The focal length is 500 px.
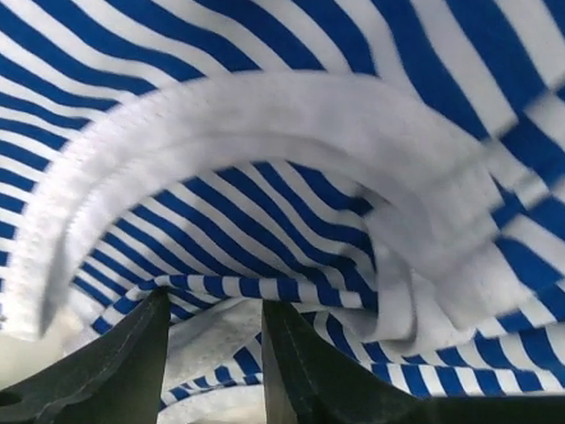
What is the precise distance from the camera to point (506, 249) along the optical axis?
0.375 ft

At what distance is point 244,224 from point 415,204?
1.71 inches

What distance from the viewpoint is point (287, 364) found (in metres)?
0.089

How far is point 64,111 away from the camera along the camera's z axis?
12.0 centimetres

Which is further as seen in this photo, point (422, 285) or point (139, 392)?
point (422, 285)

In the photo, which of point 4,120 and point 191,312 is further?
point 191,312

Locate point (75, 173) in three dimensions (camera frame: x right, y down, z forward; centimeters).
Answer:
(-5.5, -1.0, 13.0)

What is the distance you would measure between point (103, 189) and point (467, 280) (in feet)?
0.308

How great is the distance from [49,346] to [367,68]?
6.64 inches

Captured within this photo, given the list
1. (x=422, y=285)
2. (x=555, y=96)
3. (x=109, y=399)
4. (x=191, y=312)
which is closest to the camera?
(x=109, y=399)

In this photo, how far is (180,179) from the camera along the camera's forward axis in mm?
127

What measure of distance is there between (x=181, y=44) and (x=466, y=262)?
7.9cm

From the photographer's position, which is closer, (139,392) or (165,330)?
(139,392)

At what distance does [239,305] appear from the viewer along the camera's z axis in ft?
0.479

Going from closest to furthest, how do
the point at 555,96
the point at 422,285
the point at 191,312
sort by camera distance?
the point at 555,96
the point at 422,285
the point at 191,312

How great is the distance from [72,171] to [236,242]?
48mm

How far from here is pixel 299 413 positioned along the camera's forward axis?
0.205ft

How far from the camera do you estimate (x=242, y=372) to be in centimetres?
16.1

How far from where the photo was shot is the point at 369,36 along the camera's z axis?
0.102 metres

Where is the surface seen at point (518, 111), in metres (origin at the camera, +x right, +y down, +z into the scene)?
(0.046, -0.019, 0.102)

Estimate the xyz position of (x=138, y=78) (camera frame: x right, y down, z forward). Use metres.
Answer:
(-0.033, -0.031, 0.114)

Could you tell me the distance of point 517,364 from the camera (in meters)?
0.133
